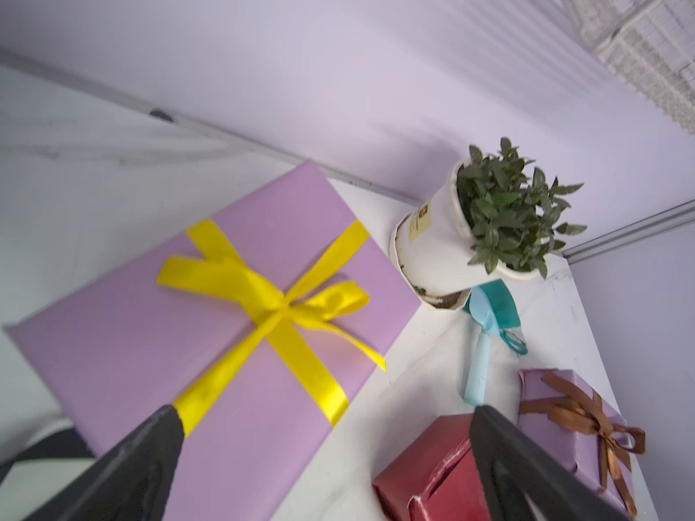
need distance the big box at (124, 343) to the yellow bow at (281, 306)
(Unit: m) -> It comes to 0.092 m.
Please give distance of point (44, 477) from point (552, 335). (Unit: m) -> Looks like 0.762 m.
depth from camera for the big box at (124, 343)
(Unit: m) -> 0.156 m, roughly.
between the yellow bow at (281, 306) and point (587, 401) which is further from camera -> Point (587, 401) is farther.
